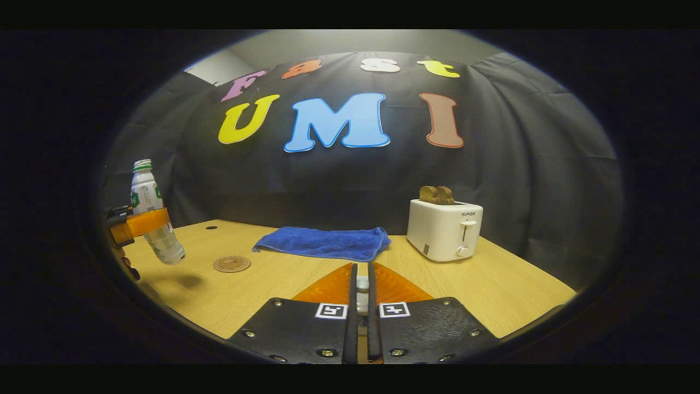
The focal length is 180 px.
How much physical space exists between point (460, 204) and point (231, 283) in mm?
528

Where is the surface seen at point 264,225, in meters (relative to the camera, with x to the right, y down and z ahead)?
(-0.362, 0.114, 0.651)

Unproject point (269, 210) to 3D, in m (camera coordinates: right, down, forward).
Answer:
(-0.317, 0.039, 0.621)

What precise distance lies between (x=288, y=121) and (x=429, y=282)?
0.719m

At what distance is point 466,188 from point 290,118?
0.715 metres

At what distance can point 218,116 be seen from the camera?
23.52 inches

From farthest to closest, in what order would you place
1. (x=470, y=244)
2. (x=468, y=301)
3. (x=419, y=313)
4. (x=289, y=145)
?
(x=289, y=145) → (x=470, y=244) → (x=468, y=301) → (x=419, y=313)

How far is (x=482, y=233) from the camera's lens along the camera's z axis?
1.621 ft

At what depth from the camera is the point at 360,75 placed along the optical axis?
531 millimetres

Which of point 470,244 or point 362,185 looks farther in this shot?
point 362,185

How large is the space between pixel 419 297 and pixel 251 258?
0.407m

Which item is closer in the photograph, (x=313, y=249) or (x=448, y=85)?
(x=313, y=249)

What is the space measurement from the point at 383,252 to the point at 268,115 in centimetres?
73.3

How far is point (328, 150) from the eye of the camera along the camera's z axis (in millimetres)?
551

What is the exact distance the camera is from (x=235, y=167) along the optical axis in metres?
0.612

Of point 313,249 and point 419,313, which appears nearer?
point 419,313

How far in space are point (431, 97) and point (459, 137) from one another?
200 mm

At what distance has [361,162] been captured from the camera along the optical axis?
540 mm

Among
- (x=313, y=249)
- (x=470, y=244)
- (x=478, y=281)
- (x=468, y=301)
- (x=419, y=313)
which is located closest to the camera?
(x=419, y=313)

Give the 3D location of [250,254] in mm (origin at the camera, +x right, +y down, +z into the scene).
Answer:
(-263, 155, 376)

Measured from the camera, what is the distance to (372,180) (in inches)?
21.46

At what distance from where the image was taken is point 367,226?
582mm

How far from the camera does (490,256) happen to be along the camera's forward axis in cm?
31.1
